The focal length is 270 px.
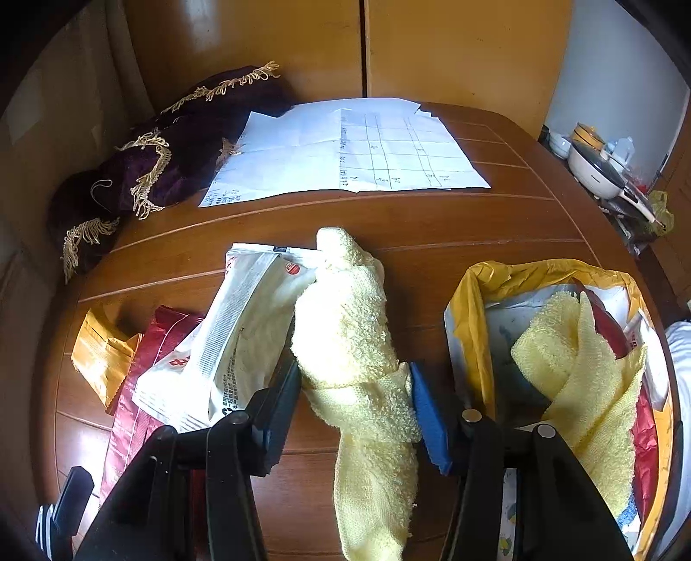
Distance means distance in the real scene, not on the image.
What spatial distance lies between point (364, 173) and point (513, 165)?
0.203m

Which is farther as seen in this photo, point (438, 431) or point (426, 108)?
point (426, 108)

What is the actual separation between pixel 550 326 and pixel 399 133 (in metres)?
0.298

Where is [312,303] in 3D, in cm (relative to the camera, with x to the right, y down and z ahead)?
(-1.7, 0.3, 11.5)

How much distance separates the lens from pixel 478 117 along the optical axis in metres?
0.352

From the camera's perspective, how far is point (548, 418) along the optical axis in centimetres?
8.4

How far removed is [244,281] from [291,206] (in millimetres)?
113

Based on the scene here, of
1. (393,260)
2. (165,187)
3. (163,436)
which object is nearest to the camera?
(163,436)

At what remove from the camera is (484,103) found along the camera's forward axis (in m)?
0.379

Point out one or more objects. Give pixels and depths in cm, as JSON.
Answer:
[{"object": "gridded paper", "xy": [346, 151], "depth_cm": 26.1}]

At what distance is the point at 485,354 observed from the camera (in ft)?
0.315

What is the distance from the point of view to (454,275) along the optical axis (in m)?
0.179

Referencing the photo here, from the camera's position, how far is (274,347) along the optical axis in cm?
13.4

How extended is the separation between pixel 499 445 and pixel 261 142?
375mm

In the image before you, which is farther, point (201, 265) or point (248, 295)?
point (201, 265)

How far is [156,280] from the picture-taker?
185 millimetres

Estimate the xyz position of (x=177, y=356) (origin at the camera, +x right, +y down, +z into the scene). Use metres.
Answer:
(-0.089, 0.030, 0.112)

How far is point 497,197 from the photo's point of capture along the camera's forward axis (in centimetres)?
22.6
